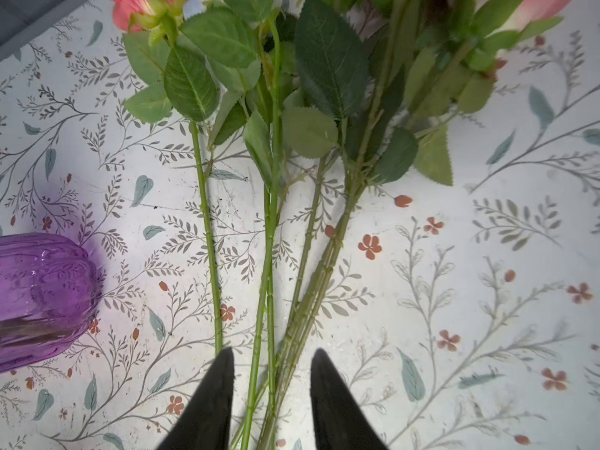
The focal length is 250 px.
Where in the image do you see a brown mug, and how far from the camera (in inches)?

not in frame

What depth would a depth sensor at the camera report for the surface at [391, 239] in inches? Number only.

7.8

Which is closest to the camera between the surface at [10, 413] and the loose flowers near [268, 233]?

loose flowers near [268, 233]

